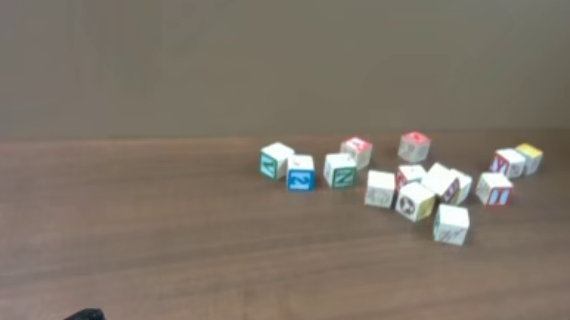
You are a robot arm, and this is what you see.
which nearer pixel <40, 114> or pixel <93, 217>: Pixel <93, 217>.
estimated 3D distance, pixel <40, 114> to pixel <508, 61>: 0.636 meters.
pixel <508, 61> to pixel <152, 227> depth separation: 0.203 meters.
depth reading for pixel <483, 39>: 0.661 meters.
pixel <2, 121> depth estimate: 0.598 meters.
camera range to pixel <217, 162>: 0.600 meters.
